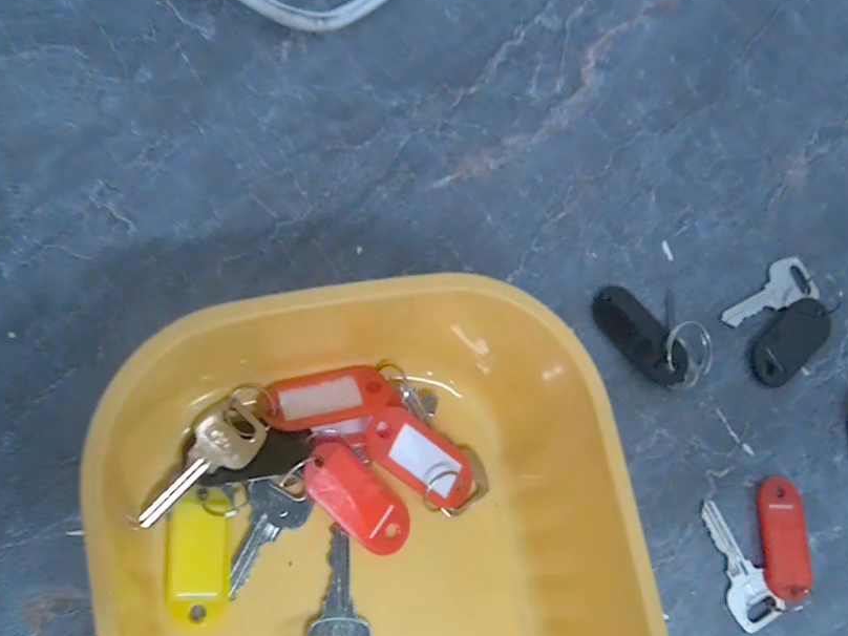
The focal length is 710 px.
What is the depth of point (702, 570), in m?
0.299
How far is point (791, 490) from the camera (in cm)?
31.1
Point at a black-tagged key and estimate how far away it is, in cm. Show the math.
Position in the image: (799, 327)
Endpoints: (756, 377), (822, 304)
Span in pixels = sqrt((822 - 756)**2 + (377 - 304)**2) = 98 px
True span ~ 4.8 cm
Distance from the camera = focal length * true span / span in pixels = 710 * 4.8 / 98 = 34.8 cm
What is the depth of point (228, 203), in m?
0.285
